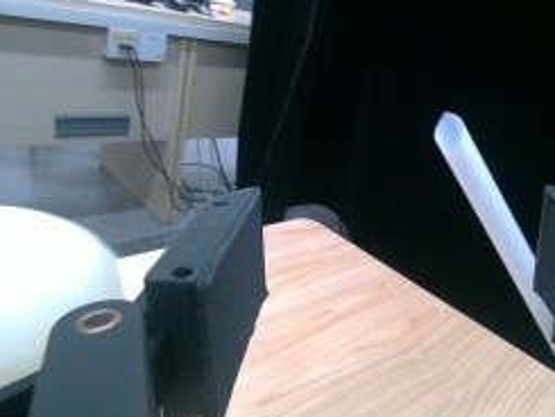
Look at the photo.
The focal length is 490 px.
Could you work out the distance between the spot at pixel x=41, y=288 and the tube at pixel x=483, y=196? 0.14m
Could you work out the distance between the spot at pixel x=456, y=16 and the spot at pixel x=297, y=193? 0.76m
Could you work out the distance between the spot at pixel x=114, y=146 and the spot at pixel x=66, y=180? 0.22m
Could you work out the distance between the spot at pixel x=257, y=125 and the spot at pixel x=522, y=379? 1.20m
How much distance separates the camera from the tube at pixel x=483, y=196? 0.16m
